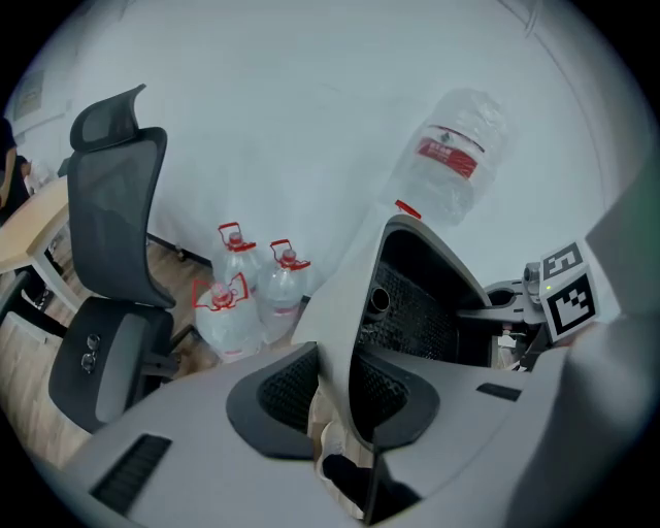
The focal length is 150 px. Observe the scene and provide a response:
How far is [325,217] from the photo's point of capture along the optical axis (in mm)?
692

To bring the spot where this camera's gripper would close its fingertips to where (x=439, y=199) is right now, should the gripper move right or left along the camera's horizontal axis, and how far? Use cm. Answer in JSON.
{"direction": "right", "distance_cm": 30.3}

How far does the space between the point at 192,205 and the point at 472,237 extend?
1.583 metres

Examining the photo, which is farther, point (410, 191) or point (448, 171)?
point (410, 191)

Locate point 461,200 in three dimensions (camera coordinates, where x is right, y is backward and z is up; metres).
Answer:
(0.378, -0.349, 0.185)

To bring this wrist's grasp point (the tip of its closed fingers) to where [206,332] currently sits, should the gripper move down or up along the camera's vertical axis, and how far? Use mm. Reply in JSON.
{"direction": "down", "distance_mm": 183}

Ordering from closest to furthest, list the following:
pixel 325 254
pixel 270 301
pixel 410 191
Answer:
1. pixel 410 191
2. pixel 270 301
3. pixel 325 254

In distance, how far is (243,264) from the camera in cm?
67.8

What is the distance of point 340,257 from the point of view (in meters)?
0.807

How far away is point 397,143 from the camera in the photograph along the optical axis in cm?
47.0

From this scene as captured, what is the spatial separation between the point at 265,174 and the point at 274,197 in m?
0.110

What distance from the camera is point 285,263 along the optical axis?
2.219 ft

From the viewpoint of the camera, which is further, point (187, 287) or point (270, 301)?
point (187, 287)

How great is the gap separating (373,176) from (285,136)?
1.282 ft

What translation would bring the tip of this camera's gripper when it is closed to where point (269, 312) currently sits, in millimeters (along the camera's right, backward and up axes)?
(-332, -680, -207)

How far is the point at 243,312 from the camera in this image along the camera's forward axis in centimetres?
51.6

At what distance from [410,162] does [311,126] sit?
387mm

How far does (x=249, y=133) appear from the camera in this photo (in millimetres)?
494

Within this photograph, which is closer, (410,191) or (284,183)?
(410,191)

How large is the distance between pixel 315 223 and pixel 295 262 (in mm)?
206

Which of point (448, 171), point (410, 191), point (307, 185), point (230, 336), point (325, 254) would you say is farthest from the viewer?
point (325, 254)

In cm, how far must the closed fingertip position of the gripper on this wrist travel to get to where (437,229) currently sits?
51.7

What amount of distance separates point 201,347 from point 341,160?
1240 millimetres

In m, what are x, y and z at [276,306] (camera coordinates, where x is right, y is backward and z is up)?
(-0.267, -0.749, -0.213)

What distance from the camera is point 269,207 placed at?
0.695 metres

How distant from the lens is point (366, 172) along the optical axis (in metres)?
0.558

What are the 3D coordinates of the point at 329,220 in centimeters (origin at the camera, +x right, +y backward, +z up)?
(-0.1, -69.8, 20.6)
